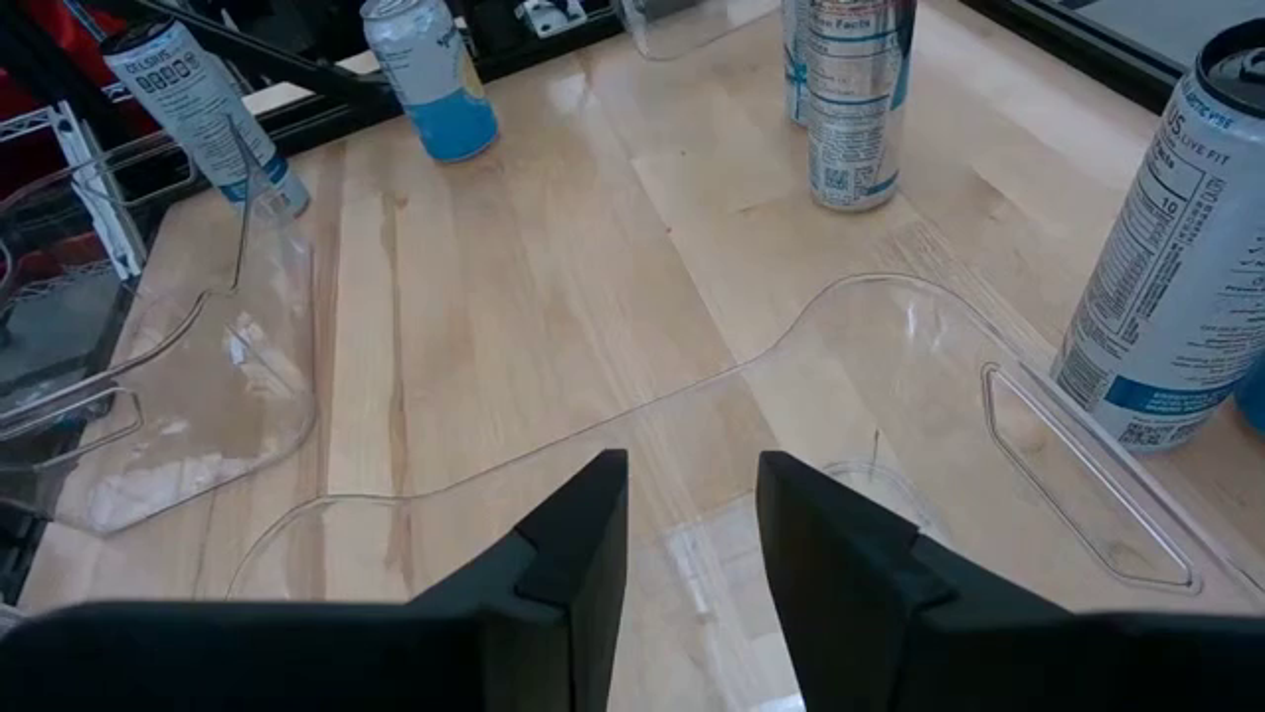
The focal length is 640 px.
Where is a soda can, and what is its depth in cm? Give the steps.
Position in the image: (161, 62)
Edge pixels: (180, 145), (236, 95)
Size in the image = sqrt((236 - 180)^2 + (145 - 95)^2) = 75 px
Physical size: about 5.5 cm
Depth = focal length * physical size / size in the image = 640 * 5.5 / 75 = 46.9 cm
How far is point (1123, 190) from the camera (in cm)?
35.8
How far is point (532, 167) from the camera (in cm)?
50.7
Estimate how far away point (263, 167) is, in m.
0.513
